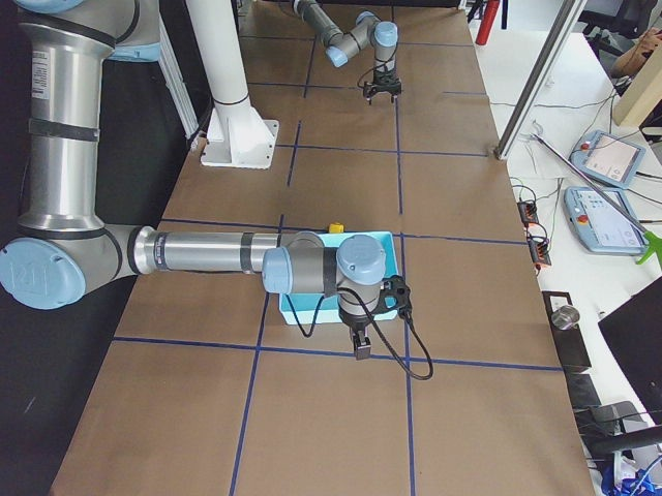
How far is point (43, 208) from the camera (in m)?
0.57
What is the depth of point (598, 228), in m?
1.35
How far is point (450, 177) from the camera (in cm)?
139.4
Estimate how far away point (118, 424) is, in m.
0.92
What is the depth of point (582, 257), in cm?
131.1
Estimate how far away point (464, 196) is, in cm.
134.0
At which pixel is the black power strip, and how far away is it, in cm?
(538, 245), 129.3 cm
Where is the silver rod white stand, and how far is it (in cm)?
(650, 242), 127.6 cm
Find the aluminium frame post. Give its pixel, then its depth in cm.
(567, 16), 102.1 cm
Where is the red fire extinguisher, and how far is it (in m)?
(486, 23), 2.034 m
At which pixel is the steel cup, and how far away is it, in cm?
(565, 317), 108.3 cm
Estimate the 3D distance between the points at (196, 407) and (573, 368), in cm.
101.9
